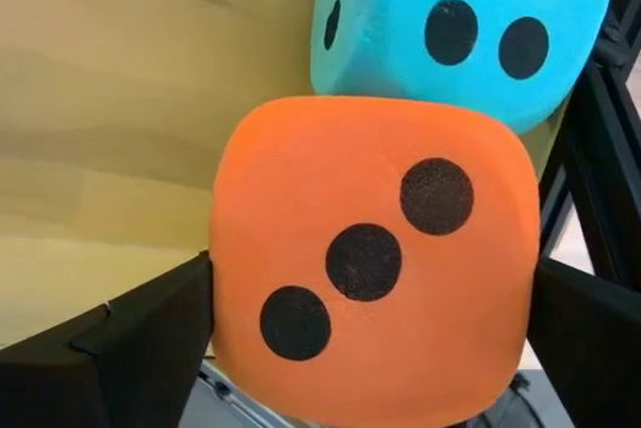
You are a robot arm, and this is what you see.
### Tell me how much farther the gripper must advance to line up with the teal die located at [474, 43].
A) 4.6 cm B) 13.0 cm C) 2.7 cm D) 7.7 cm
C) 2.7 cm

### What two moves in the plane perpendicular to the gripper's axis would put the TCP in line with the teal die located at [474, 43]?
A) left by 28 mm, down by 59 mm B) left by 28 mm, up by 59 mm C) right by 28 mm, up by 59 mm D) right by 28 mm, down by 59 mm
C) right by 28 mm, up by 59 mm

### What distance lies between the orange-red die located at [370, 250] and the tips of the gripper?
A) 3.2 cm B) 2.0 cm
B) 2.0 cm

